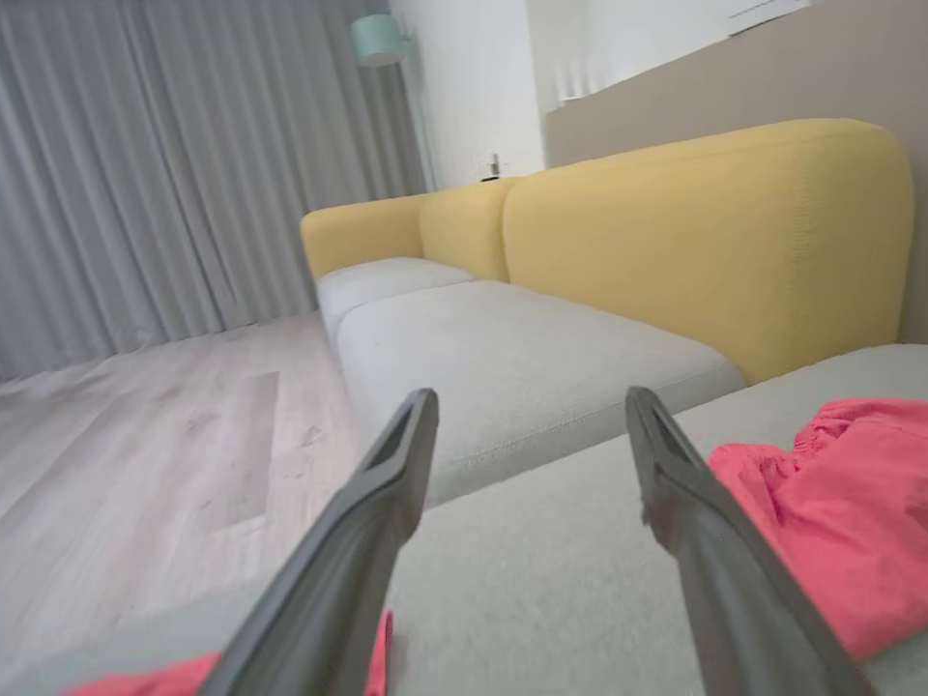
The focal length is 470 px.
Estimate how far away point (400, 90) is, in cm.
329.9
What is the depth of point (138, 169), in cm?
275.9
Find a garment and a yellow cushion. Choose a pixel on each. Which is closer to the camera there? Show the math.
Garment: pixel (902, 470), depth ~ 28.1 cm
Yellow cushion: pixel (726, 235), depth ~ 78.6 cm
Depths: 28.1 < 78.6
Closer to the camera: garment
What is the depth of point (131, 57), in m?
2.591
